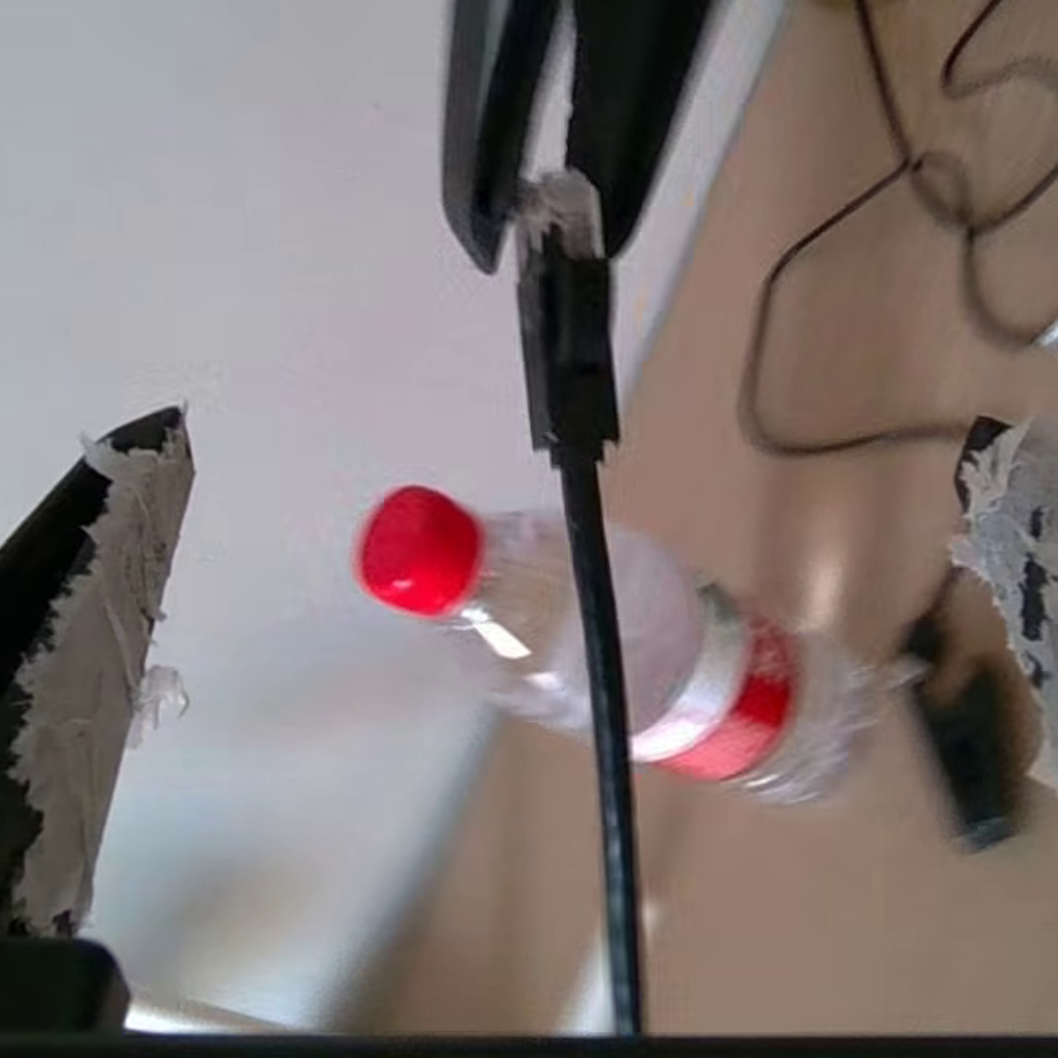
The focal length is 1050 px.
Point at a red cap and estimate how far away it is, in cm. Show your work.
Position in the image: (418, 547)
Endpoints: (401, 610), (440, 492)
Apparent span = √((440 − 401)² + (610 − 492)²) = 124 px
True span ≈ 3.2 cm
Depth = focal length × true span / apparent span = 1050 × 3.2 / 124 = 27.1 cm
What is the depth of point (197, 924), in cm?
45.3
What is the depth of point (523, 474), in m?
0.523
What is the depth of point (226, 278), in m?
0.420
